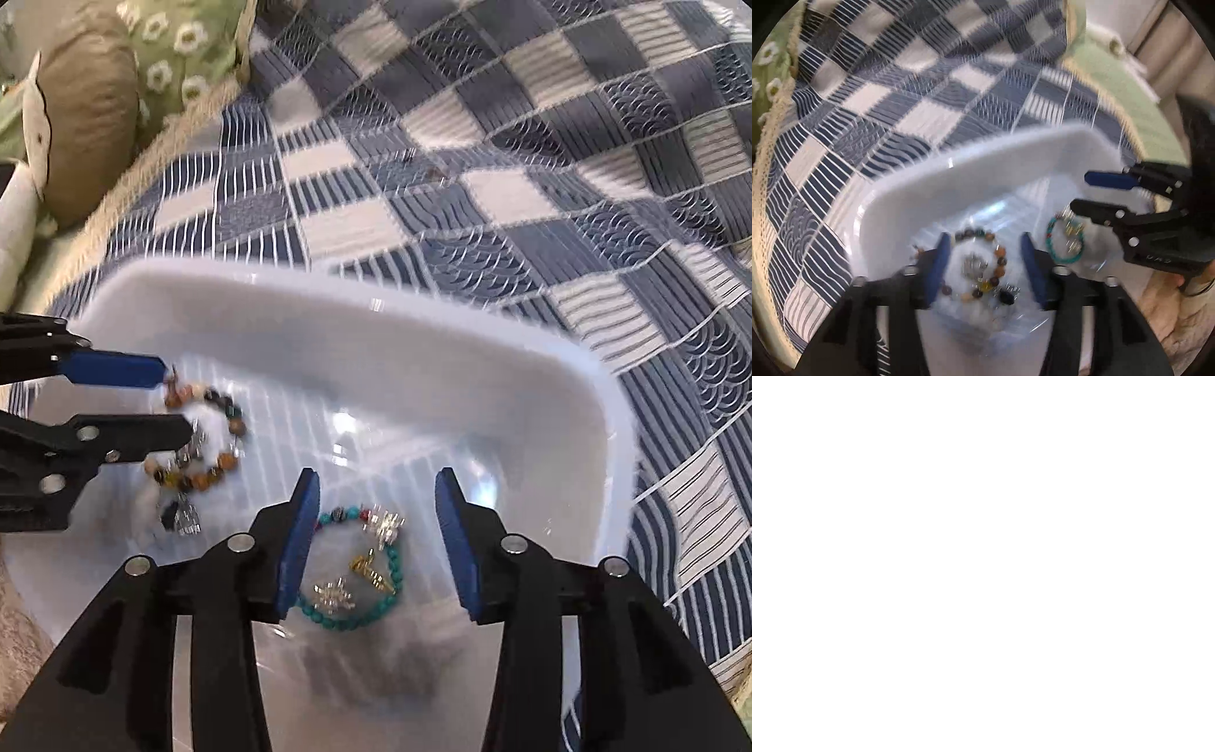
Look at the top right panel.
Give me the range from the camera to the spot at pixel 930,90.
[A] 70.7 cm
[B] 117.8 cm
[C] 25.5 cm
[D] 42.4 cm
C
In three-dimensional space, how far apart are the spot at pixel 995,289 and the spot at pixel 1077,150?
[A] 33.9 cm
[B] 18.8 cm
B
distance the spot at pixel 1117,159 and the spot at pixel 932,222
[A] 22.8 cm
[B] 41.2 cm
A
The spot at pixel 1117,159 and the spot at pixel 956,183: which one is nearer to the camera?
[A] the spot at pixel 1117,159
[B] the spot at pixel 956,183
B
What distance separates the spot at pixel 995,289 from the camera?
[A] 15.5 cm
[B] 7.1 cm
[C] 3.3 cm
[D] 33.7 cm
A
Tell me how far into the scene the spot at pixel 1077,150 sits, measured from the camera.
[A] 29.3 cm
[B] 20.0 cm
B
